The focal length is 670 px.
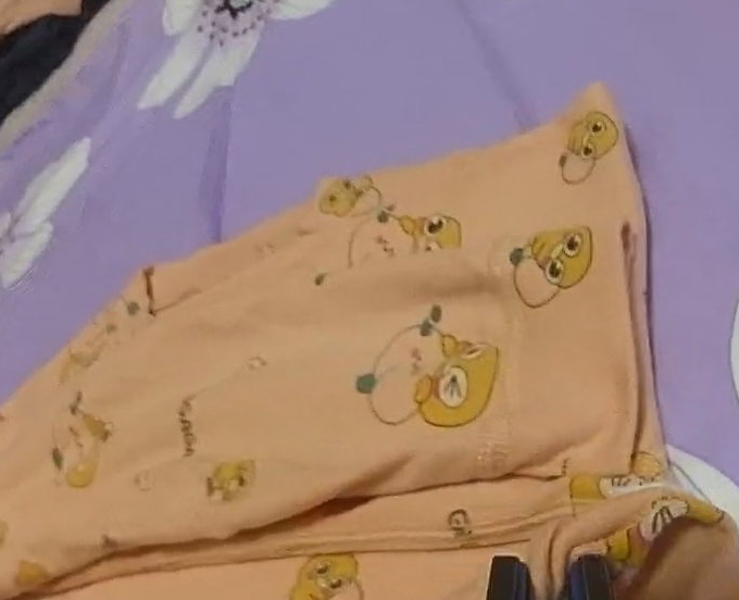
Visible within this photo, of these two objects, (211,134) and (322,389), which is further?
(211,134)

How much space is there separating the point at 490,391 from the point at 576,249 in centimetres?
4.5

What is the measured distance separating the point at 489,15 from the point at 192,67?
29.5cm

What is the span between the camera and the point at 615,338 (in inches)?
6.24

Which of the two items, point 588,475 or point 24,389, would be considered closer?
point 588,475

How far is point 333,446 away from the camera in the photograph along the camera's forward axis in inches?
7.34

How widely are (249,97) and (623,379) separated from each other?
1.167ft

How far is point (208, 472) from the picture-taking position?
209 mm

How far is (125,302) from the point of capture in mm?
336

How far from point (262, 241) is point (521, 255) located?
14.4cm

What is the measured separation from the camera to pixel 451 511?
0.161 m

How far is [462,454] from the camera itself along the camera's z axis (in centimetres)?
16.4

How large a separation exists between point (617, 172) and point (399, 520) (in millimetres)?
123

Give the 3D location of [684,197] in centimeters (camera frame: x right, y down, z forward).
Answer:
(9.8, -3.5, 19.6)

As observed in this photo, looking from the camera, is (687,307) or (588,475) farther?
(687,307)

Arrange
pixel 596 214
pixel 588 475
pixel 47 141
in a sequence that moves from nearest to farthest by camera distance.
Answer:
pixel 588 475
pixel 596 214
pixel 47 141

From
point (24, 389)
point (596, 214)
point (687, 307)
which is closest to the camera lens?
point (687, 307)

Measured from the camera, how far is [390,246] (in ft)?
0.810

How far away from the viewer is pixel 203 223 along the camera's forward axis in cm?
35.5

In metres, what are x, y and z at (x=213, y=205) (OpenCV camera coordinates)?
(-0.086, -0.052, 0.360)

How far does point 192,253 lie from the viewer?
326 millimetres

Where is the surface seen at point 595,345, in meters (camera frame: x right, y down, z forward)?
(0.056, 0.011, 0.161)

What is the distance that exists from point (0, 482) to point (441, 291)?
0.245m
